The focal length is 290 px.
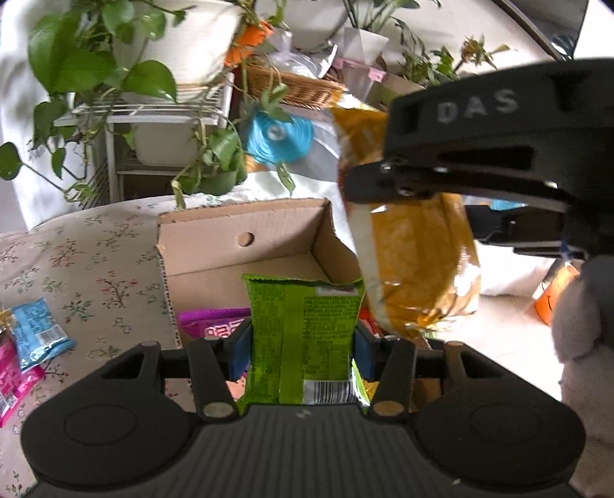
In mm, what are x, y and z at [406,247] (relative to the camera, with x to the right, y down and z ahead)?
(39, -1, 110)

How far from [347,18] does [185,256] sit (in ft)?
2.29

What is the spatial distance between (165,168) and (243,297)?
0.44 meters

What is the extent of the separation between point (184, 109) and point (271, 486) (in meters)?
0.38

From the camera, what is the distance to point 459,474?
0.119 feet

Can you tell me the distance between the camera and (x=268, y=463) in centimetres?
4.3

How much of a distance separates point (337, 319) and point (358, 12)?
28.55 inches

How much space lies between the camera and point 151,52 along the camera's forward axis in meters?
0.23

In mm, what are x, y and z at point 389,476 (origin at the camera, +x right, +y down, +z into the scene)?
(15, 42, 39)

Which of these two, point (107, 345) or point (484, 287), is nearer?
point (107, 345)

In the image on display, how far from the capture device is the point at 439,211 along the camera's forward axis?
0.352 feet

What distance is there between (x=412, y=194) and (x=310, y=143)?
0.38 m

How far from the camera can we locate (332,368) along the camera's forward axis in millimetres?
124

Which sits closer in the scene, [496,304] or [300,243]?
[300,243]

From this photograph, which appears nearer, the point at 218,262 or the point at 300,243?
the point at 218,262

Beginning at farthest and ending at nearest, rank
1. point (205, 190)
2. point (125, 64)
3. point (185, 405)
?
point (205, 190), point (125, 64), point (185, 405)

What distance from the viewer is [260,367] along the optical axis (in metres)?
0.13

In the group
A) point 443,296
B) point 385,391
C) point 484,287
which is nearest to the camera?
point 385,391

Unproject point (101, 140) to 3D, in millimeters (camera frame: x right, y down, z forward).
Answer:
(-431, -232, 464)

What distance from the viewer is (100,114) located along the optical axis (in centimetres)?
25.2

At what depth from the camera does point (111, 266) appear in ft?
0.96

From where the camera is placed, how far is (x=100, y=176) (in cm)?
52.8

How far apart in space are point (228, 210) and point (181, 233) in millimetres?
52
